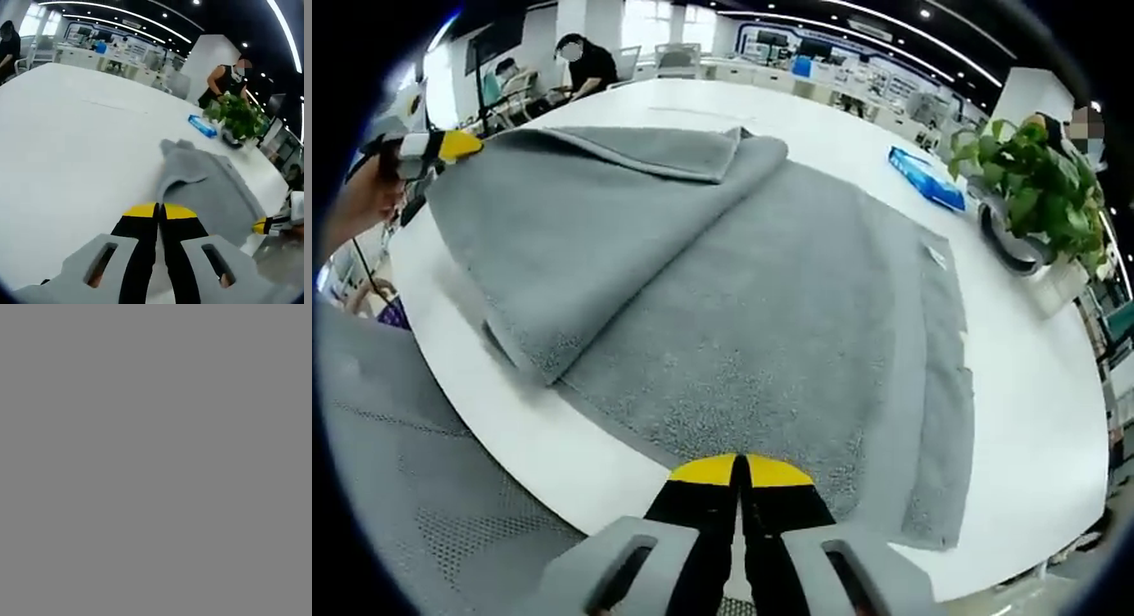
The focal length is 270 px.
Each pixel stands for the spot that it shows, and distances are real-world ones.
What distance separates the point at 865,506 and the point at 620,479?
123mm

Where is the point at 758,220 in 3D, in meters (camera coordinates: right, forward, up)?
(0.020, 0.212, 0.089)

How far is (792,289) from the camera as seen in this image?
175mm

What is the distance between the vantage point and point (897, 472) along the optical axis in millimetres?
117

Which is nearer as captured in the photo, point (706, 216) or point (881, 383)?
point (881, 383)

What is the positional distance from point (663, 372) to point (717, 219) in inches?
5.18

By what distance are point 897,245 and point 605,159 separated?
1.002ft

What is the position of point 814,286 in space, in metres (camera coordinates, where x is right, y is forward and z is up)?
(0.055, 0.179, 0.028)

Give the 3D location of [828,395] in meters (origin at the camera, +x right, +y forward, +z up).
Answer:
(0.052, 0.138, -0.037)

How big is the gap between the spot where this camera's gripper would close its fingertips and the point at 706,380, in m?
0.039

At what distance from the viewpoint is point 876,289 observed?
0.620ft

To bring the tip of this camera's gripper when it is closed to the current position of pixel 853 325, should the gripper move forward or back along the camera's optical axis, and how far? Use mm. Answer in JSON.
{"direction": "forward", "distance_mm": 39}

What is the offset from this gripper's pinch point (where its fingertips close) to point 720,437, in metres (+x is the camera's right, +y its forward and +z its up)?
(-0.017, -0.007, 0.003)

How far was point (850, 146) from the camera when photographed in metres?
0.403

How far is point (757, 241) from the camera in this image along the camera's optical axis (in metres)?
0.197

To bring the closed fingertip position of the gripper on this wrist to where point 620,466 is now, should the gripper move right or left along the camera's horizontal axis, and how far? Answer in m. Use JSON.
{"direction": "left", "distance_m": 0.064}

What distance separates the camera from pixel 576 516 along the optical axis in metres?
0.089

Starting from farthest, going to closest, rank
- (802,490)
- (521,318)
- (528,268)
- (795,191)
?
(795,191) > (528,268) > (521,318) > (802,490)

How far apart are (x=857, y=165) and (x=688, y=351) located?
0.406 m

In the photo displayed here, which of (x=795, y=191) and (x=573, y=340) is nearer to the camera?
(x=573, y=340)

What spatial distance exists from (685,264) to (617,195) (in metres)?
0.103

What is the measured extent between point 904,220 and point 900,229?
0.035 meters

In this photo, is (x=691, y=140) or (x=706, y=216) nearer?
(x=706, y=216)

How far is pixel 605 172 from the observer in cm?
20.5

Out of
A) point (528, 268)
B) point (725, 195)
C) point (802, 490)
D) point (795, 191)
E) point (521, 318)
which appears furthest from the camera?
point (795, 191)

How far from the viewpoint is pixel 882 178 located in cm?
33.7

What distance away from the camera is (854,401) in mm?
138
